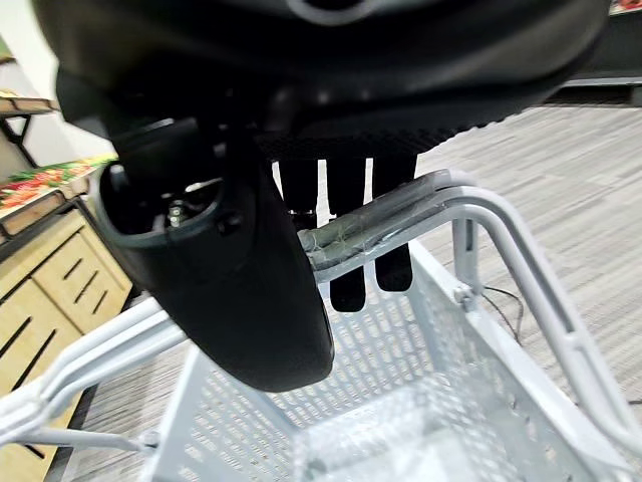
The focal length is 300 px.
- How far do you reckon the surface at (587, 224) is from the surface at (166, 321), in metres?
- 1.441 metres.
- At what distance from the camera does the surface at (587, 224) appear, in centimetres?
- 110.6 centimetres.
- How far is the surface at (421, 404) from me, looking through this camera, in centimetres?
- 40.0 centimetres.
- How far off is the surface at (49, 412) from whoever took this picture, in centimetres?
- 13.7 centimetres.
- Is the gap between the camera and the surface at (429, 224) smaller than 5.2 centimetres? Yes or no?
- No.
